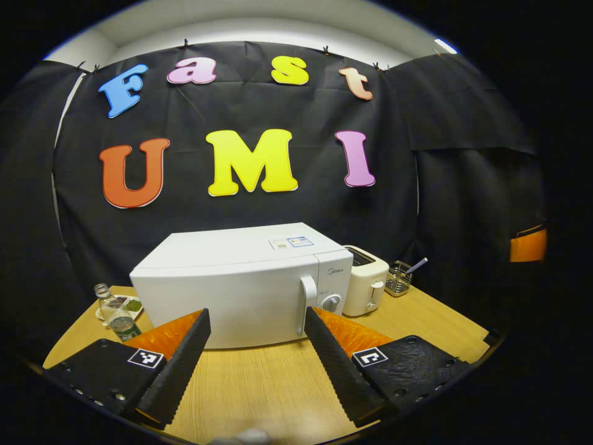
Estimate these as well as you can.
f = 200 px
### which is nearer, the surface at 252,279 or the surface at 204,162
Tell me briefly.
The surface at 252,279.

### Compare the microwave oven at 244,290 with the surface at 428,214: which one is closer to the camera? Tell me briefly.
Closer: the microwave oven at 244,290

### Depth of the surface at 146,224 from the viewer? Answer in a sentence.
The depth is 54.4 centimetres.

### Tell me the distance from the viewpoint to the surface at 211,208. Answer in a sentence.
That's 65.0 centimetres.

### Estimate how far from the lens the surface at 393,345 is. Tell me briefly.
7.3 centimetres from the camera.

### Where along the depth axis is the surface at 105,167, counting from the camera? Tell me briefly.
Depth: 43.6 centimetres.

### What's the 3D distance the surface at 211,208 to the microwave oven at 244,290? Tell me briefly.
Roughly 46.7 centimetres in a straight line.

